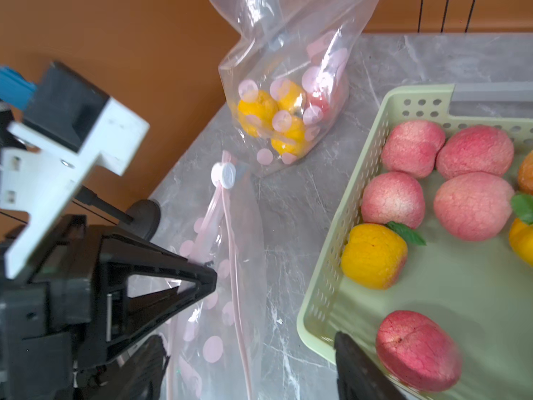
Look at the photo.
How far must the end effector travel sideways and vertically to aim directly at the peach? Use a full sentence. For the TCP to aim directly at the peach, the required in-plane correction is 13.7 centimetres right and 9.5 centimetres down.
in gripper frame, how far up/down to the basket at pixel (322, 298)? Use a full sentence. For the arm to point straight at the basket at pixel (322, 298), its up/down shift in the tool frame is 10.1 centimetres down.
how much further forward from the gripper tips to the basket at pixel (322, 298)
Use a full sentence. Along where the gripper points, the separation between its tips and the basket is 12.5 centimetres.
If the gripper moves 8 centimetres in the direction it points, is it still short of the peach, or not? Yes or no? No
